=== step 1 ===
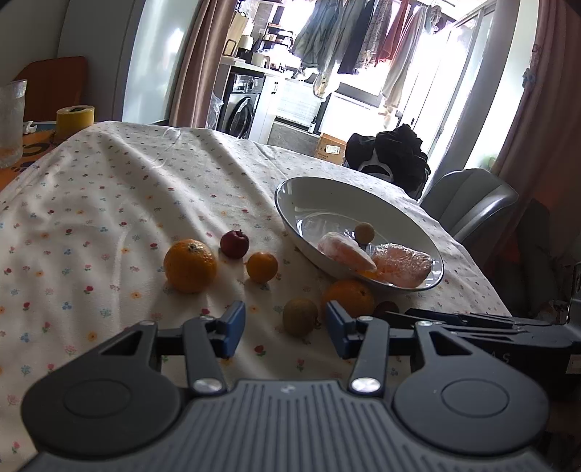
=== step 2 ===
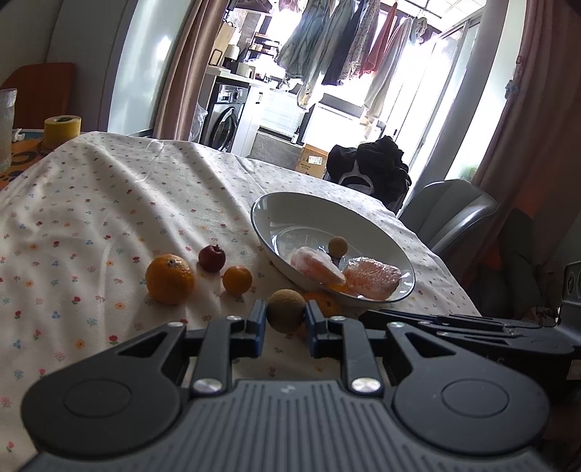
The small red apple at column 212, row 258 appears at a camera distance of 0.236 metres.
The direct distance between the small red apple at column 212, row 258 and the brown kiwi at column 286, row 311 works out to 0.124 metres.
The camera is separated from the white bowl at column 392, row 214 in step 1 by 0.353 metres.
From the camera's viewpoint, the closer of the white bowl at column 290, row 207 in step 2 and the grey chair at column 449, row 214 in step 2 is the white bowl.
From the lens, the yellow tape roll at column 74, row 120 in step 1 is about 0.329 metres away.
